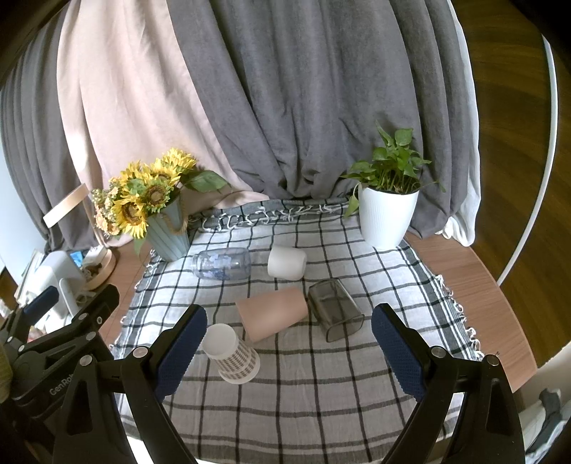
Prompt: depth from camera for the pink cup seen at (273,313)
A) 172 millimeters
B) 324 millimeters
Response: B

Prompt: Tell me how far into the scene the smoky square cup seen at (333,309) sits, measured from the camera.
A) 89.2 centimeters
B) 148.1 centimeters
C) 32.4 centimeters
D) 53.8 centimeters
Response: C

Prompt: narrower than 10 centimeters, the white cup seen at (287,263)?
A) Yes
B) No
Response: A

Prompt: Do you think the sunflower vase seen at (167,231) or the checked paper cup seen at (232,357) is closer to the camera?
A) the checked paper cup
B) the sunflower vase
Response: A

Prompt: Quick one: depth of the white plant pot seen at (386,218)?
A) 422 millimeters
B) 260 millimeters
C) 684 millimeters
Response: A

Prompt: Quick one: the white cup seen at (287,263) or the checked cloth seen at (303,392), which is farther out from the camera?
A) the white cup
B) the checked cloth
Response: A

